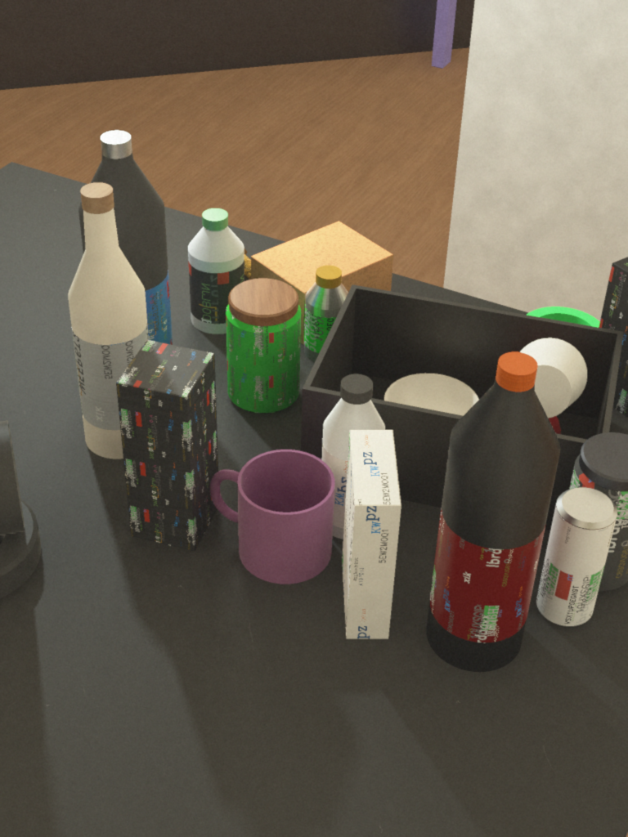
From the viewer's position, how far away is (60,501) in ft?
4.092

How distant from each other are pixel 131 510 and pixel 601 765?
494 millimetres

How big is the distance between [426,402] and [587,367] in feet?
0.593

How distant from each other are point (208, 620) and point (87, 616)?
0.368 feet

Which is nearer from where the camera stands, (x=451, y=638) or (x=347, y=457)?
(x=451, y=638)

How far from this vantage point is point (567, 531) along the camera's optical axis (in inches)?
41.76

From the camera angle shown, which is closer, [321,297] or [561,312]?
[321,297]

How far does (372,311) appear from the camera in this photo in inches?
53.78

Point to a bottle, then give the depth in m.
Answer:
[322, 308], 1.394 m

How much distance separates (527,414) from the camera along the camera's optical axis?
3.066 ft

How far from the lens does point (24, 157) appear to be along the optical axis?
12.515 feet

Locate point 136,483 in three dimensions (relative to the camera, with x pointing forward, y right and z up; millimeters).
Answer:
(1161, -169, -62)

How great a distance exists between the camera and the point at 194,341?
4.830 feet

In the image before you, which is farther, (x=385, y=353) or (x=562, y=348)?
(x=385, y=353)

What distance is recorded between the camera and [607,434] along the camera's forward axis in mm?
1125

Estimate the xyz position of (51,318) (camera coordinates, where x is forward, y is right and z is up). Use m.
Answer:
(1.502, -0.325, 0.124)

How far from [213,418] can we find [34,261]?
1.829 ft

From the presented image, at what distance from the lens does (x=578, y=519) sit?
3.449 ft
